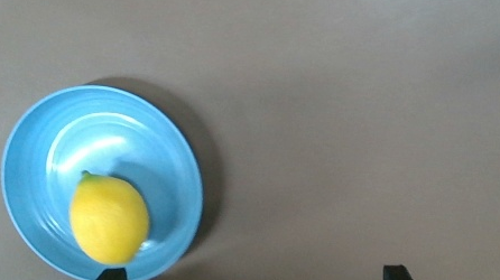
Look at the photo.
The width of the lemon near (109, 220) is 7.0 cm.
The distance between the lens and the lemon near (109, 220) is 37.8 cm.
